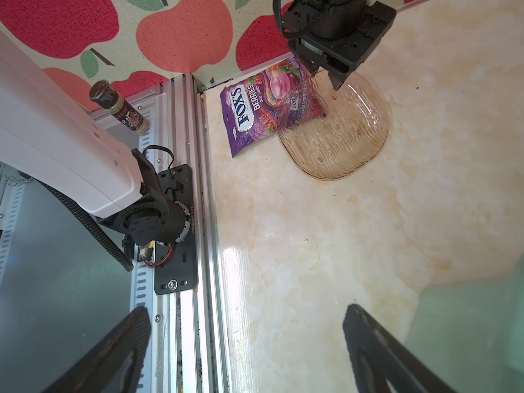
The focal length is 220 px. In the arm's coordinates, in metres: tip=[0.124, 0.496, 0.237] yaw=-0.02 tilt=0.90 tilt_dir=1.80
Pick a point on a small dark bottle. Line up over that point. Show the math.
Small dark bottle: at (104, 94)
Spot straight below the gripper: (293, 297)
Error right in the picture ~ -0.285 m
Error up in the picture ~ 0.299 m
Picture right, in the arm's axes = (cos(yaw), sin(yaw)) = (cos(-0.02), sin(-0.02)) = (1.000, -0.020)
Picture up, in the arm's axes = (-sin(yaw), cos(yaw)) = (0.020, 1.000)
Move = error right * picture right + error up * picture up = -0.285 * (1.000, -0.020) + 0.299 * (0.020, 1.000) = (-0.279, 0.305) m
Target = tip + move = (0.124, 0.496) + (-0.279, 0.305) = (-0.155, 0.801) m
Distance to move = sqrt((-0.279)**2 + 0.305**2) = 0.413 m
Lined up before moving (within 0.02 m)? 0.413 >= 0.02, so no
